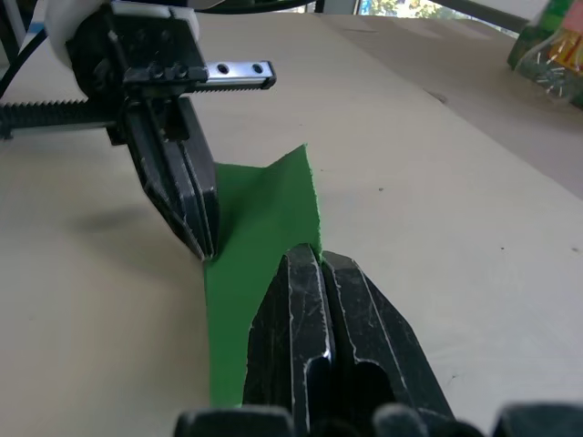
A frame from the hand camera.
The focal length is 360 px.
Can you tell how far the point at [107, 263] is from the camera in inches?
6.8 inches
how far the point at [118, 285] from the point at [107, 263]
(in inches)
0.6 inches
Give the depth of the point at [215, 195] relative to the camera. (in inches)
6.4 inches
